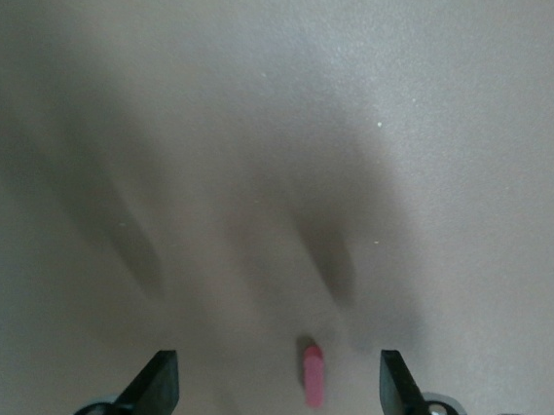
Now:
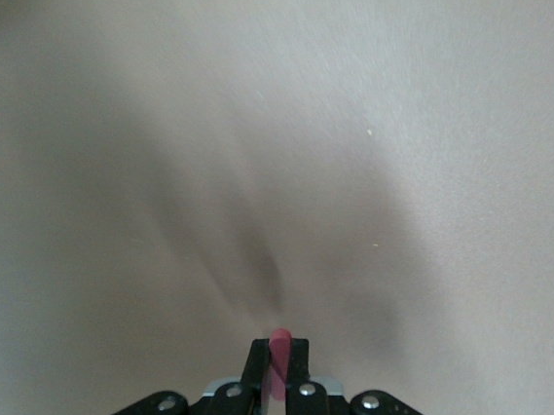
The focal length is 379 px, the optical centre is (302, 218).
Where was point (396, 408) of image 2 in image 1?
on the gripper
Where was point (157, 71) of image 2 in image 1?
[150, 41]
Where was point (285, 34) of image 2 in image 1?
[295, 10]
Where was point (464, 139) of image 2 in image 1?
[477, 138]
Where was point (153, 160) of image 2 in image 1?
[143, 139]
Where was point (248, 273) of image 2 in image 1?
[242, 264]
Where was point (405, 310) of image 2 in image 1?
[401, 309]
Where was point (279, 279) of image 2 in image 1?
[274, 272]
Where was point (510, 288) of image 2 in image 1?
[508, 292]
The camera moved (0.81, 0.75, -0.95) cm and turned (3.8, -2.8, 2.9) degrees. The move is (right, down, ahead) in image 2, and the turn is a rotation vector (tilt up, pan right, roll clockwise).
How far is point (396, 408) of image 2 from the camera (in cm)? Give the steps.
In image 1: it moves with the camera, so can't triangulate
Depth ≈ 10.6 cm
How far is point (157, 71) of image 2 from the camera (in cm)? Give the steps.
In image 1: (150, 41)
Lens distortion: small
Corrected for the turn = (150, 41) rotated by (-3.8, 2.8, -2.9) degrees = (167, 81)
Disparity in x = 167 - 157 = 10 px
Pixels from centre = 167 - 302 = -135 px
Depth = (focal length · move right - pixels from centre · move ahead) / disparity = (379 · 0.81 - (-135) · (-0.95)) / 10 = (306.99 - 128.25) / 10 = 178.74 / 10 = 17.9 cm
